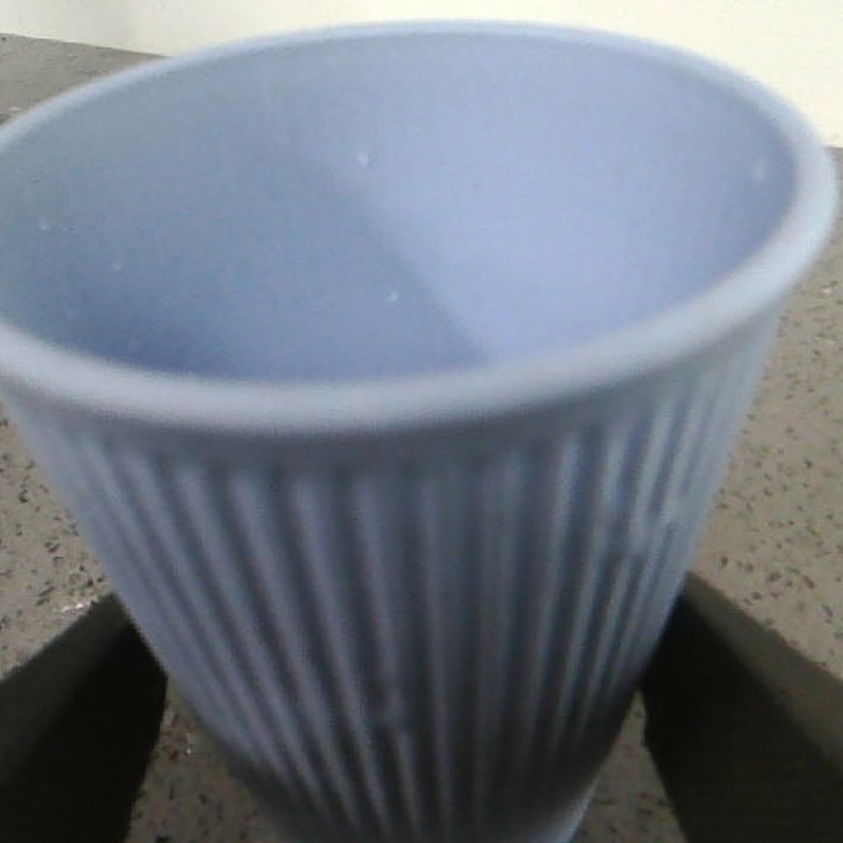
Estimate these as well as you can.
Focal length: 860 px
Q1. How far is the fingertip position from the light blue ribbed cup? Roughly is fine.
A1. approximately 0.04 m

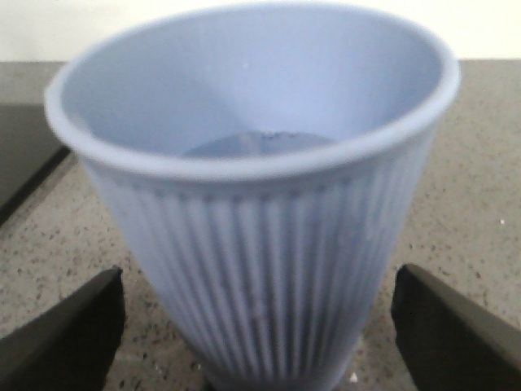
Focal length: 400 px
Q2. How far is the fingertip position from the light blue ribbed cup? Roughly is fine.
A2. approximately 0.06 m

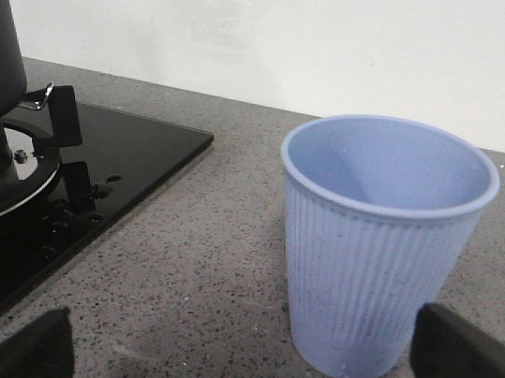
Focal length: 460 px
Q3. How far is the fingertip position from the light blue ribbed plastic cup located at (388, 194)? Roughly is fine.
A3. approximately 0.13 m

